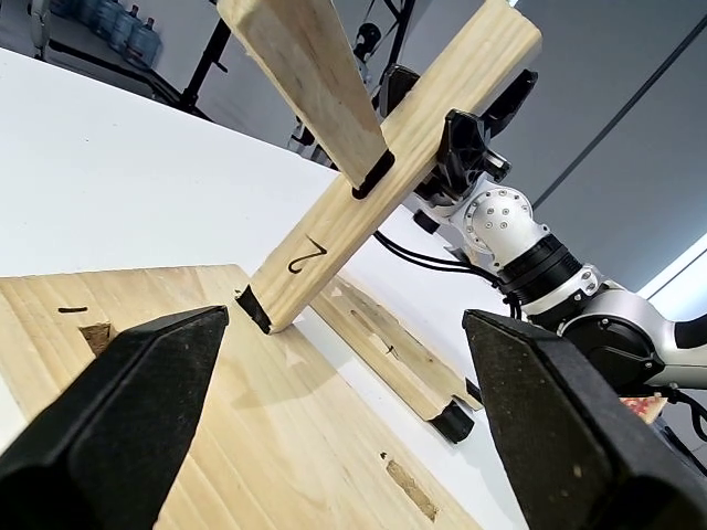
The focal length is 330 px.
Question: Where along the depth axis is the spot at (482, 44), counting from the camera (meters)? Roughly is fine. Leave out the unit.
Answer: 0.21

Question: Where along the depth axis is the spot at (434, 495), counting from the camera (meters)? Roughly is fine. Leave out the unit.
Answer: 0.20

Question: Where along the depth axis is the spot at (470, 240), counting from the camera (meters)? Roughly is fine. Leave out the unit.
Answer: 0.34

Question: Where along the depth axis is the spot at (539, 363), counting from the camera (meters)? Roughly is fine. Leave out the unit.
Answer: 0.06

